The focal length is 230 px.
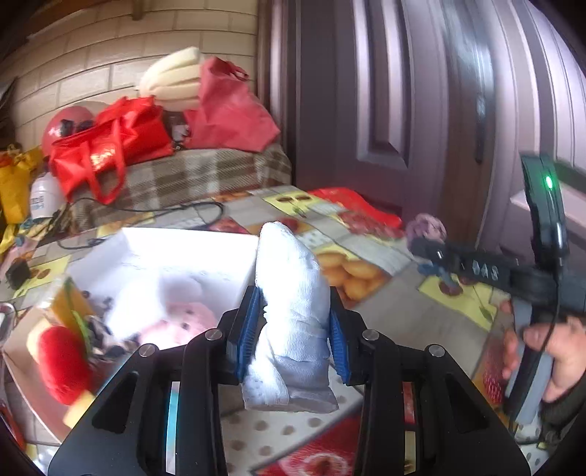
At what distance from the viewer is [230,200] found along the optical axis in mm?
545

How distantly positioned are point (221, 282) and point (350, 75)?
0.81 m

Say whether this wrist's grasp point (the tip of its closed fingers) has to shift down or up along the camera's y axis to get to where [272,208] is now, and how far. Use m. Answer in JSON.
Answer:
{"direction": "up", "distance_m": 0.104}

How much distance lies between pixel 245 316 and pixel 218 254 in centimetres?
22.6

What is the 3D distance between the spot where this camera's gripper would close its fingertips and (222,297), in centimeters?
13.5

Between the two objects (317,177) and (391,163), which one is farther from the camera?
(317,177)

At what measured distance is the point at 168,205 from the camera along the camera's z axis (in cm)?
59.9

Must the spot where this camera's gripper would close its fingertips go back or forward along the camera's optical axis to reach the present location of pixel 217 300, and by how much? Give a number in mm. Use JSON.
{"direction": "forward", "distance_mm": 103}

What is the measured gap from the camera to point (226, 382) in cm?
6.4

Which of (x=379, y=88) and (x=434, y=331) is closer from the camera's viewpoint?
(x=434, y=331)

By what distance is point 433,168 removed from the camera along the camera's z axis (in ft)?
1.64

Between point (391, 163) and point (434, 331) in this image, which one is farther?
point (391, 163)

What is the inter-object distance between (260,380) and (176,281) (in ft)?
0.65

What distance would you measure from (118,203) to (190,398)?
0.68 m

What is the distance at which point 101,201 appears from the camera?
458mm

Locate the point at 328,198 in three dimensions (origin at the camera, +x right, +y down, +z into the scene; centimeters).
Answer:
(14.0, -14.6, 78.4)

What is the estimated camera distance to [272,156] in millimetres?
675

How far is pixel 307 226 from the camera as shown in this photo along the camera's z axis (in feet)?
1.34

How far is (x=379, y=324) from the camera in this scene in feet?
0.68

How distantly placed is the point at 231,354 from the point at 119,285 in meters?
0.27

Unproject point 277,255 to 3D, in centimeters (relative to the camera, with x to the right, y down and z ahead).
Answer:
(-0.5, 0.7, 9.4)

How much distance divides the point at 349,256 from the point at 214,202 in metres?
0.35

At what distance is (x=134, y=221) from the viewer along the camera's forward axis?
0.44 m

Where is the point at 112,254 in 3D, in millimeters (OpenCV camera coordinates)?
(-279, 24, 273)

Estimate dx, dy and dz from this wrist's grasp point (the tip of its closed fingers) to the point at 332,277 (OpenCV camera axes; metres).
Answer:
(0.055, 0.013, 0.150)

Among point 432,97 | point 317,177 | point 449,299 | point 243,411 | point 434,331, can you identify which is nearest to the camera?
point 243,411

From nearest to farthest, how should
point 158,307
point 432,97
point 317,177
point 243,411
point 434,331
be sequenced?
point 243,411 < point 158,307 < point 434,331 < point 432,97 < point 317,177
